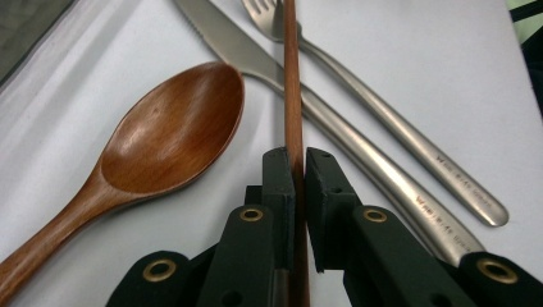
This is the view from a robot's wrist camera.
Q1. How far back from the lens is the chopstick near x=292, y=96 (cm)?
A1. approximately 12.4 cm

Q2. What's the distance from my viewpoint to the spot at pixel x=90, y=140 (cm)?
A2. approximately 11.8 cm

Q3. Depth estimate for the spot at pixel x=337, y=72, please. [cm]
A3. approximately 14.2 cm

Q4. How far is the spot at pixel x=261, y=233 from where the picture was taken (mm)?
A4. approximately 63 mm

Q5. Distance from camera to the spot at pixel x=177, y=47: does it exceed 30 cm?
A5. no

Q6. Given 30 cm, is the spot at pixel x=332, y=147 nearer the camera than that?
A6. yes

